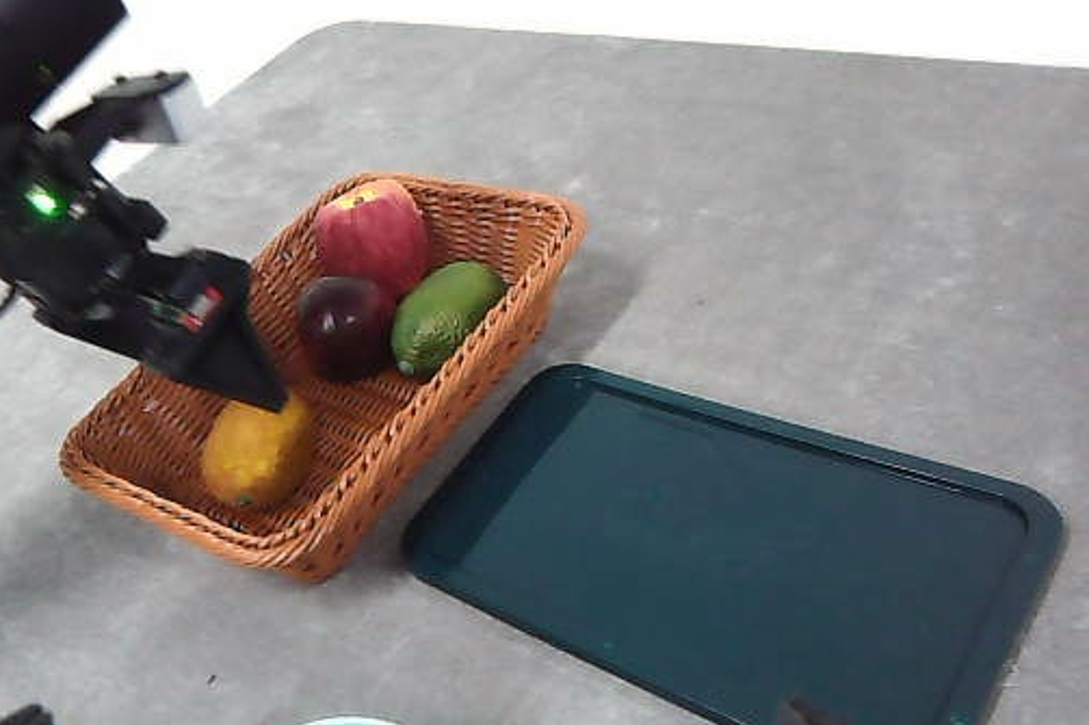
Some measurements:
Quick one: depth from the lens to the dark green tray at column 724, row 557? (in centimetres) Somewhere near 45.0 cm.
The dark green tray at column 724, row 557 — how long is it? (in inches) Best guess, 10.7 in.
